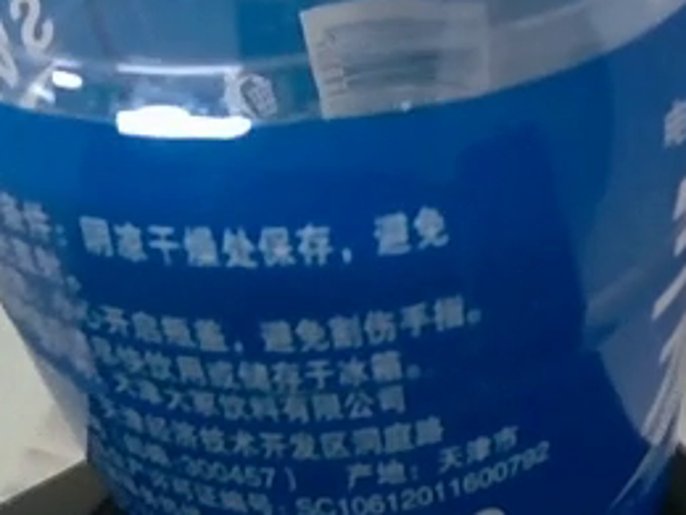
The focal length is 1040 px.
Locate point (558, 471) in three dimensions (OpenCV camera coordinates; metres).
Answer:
(0.017, 0.016, 0.078)

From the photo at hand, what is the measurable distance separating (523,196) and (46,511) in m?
0.059

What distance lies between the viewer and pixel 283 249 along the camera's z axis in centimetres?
6.2

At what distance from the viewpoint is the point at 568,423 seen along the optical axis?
7.5cm

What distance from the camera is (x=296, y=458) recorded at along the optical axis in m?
0.074

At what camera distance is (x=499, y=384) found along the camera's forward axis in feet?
0.229

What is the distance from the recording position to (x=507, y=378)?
0.070 m

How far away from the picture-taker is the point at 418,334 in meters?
0.066

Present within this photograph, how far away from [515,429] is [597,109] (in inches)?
0.94

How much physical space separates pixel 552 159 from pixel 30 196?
0.104 feet

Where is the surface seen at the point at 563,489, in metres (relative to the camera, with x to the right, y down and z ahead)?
(0.017, 0.018, 0.080)

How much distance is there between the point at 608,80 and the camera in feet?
0.207

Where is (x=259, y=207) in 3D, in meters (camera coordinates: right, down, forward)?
(-0.005, -0.003, 0.061)

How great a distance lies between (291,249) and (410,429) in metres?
0.017

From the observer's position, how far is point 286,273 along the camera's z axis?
2.47 inches

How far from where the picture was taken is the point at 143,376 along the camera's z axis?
0.072m

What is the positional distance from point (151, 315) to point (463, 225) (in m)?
0.021
